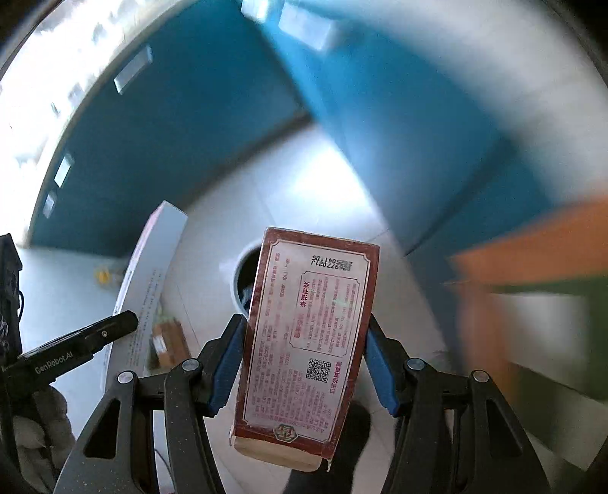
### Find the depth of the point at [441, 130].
Maybe 5.4 inches.

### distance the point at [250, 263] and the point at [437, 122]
My estimate is 23.8 inches.

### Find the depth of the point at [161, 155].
It's roughly 26.4 inches from the lens.

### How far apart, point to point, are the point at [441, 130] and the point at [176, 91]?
~27.8 inches

